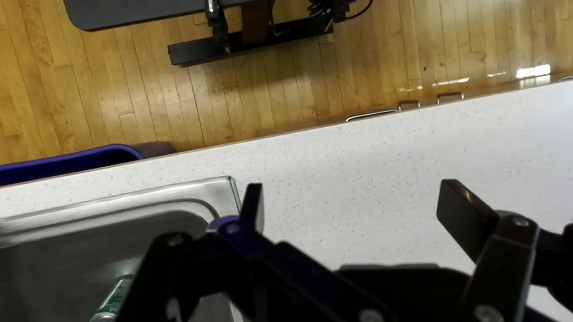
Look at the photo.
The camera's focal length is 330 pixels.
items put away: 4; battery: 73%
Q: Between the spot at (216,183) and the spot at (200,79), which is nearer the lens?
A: The nearer one is the spot at (216,183).
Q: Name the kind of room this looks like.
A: A kitchen
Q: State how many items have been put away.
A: 4 items
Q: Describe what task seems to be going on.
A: The gripper is open and holding nothing over the counter by the sink, so the exact task isn't clear.
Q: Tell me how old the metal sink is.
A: Can't tell from the photo
